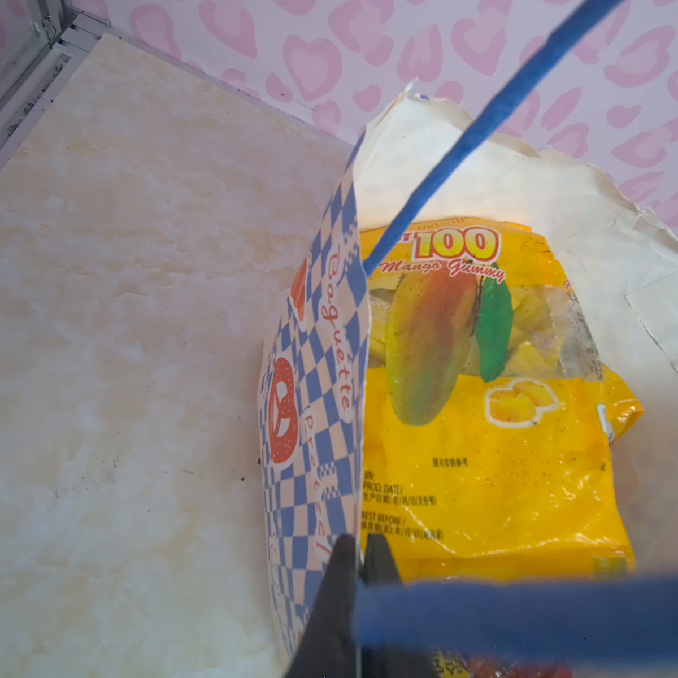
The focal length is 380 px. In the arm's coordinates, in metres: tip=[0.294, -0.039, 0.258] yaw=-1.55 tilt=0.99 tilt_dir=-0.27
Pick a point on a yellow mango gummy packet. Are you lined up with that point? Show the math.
Yellow mango gummy packet: pixel (494, 411)
Spot straight below the gripper: (306, 553)
Gap right in the picture ≈ 0.079 m
Gap up in the picture ≈ 0.050 m
Picture right, in the arm's axes = (cos(yaw), sin(yaw)) = (cos(-1.55), sin(-1.55)) = (0.021, -1.000)
Picture up, in the arm's axes = (-sin(yaw), cos(yaw)) = (1.000, 0.021)
Move = gap right · picture right + gap up · picture up = 0.079 · (0.021, -1.000) + 0.050 · (1.000, 0.021) = (0.052, -0.078) m
New position = tip + move = (0.294, -0.039) + (0.052, -0.078) = (0.346, -0.117) m
Length of the move = √(0.052² + (-0.078)²) = 0.094 m
Lined up (within 0.02 m)? 0.094 ≥ 0.02, so no
